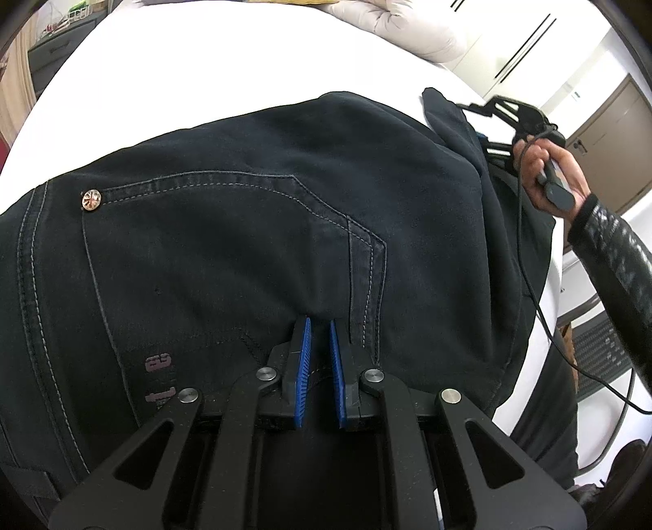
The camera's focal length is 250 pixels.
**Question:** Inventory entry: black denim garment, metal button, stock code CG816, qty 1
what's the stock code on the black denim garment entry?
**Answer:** CG816

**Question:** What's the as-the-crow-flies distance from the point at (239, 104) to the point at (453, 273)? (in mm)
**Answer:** 228 millimetres

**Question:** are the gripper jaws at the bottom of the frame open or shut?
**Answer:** open, with a gap between them

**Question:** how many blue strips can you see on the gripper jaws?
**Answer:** There are two blue strips.

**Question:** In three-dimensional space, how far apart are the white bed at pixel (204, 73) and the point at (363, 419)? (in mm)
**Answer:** 320 millimetres

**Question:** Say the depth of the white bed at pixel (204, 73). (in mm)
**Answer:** 195 millimetres

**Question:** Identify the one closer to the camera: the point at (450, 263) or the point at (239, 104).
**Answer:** the point at (450, 263)

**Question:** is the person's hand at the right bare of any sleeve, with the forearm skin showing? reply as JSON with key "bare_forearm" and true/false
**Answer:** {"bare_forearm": false}

